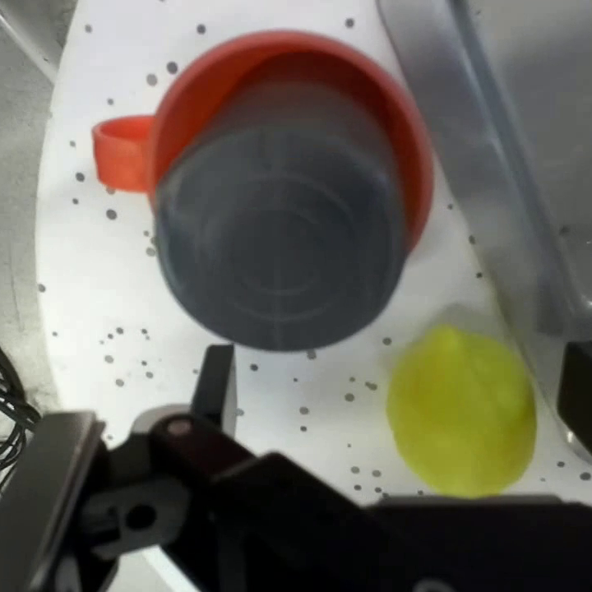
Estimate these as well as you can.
A grasp on the grey cup @ (279, 246) requires a jaw opening of about 40 millimetres.
Comparing how far the grey cup @ (279, 246) and the red cup @ (123, 157) are from the camera, the farther is the red cup.
Between the grey cup @ (279, 246) and the lemon toy @ (463, 411), the distance is 77 millimetres.
